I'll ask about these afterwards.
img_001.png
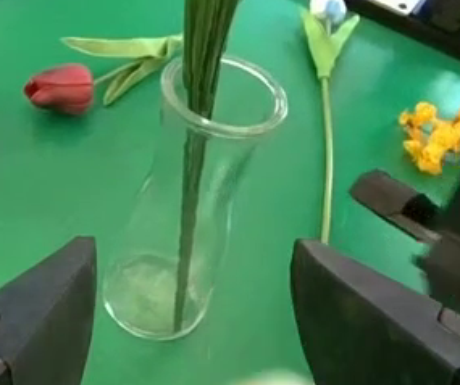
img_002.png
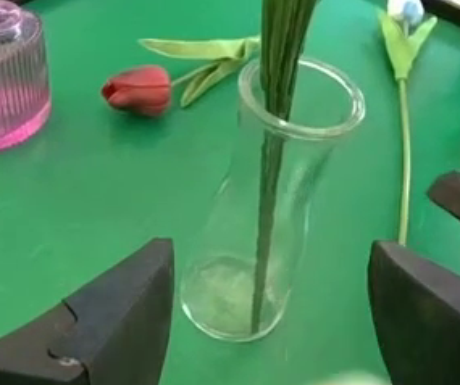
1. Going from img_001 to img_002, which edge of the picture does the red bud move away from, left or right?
left
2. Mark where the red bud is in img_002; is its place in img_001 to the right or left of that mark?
left
